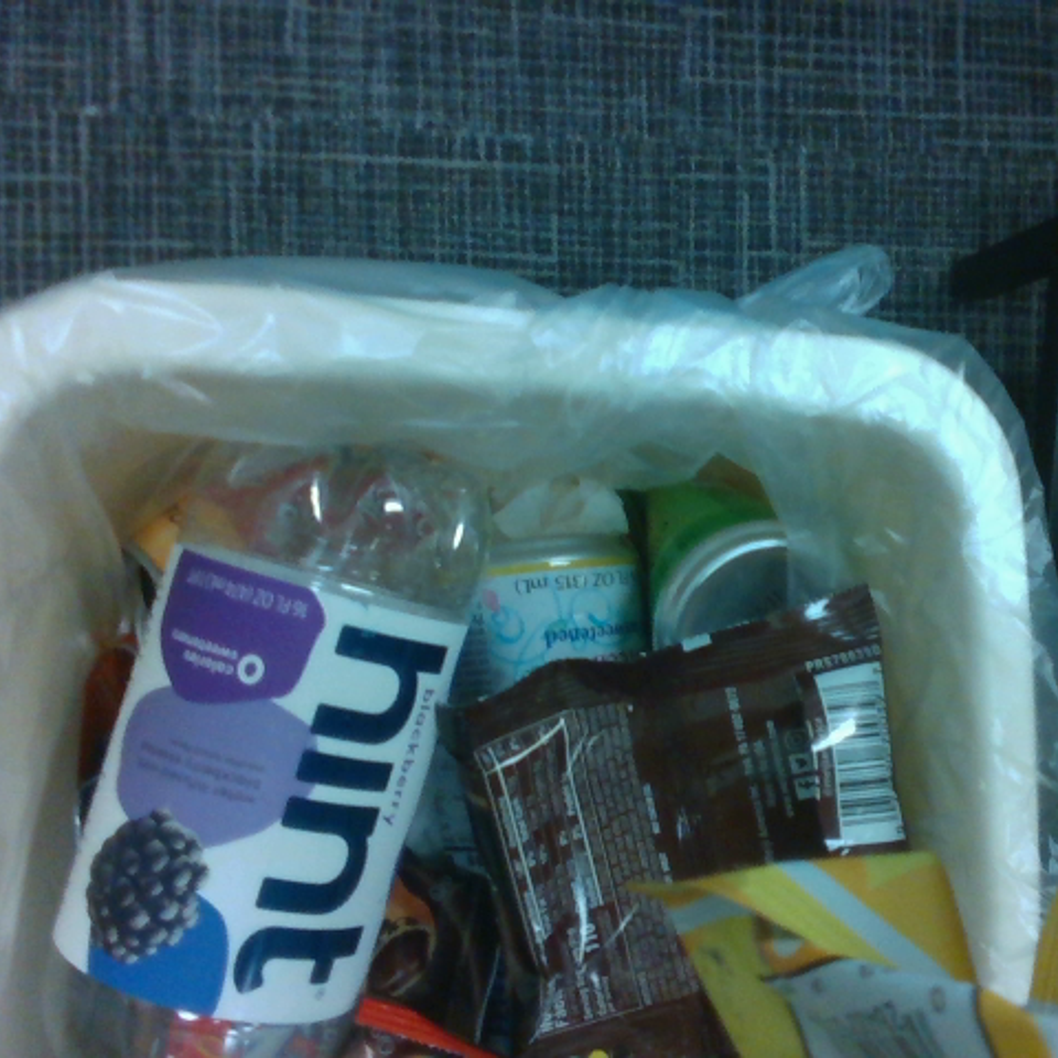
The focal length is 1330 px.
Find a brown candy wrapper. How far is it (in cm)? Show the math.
Location: (726, 750)
Endpoints: (498, 882), (893, 799)
Size in the image = √((893 − 498)² + (882 − 799)²) = 404 px
Actual size ≈ 9.4 cm
Depth = focal length × actual size ÷ size in the image = 1330 × 9.4 ÷ 404 = 30.9 cm
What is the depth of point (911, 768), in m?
0.31
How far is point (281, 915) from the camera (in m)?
0.28
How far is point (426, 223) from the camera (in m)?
0.63
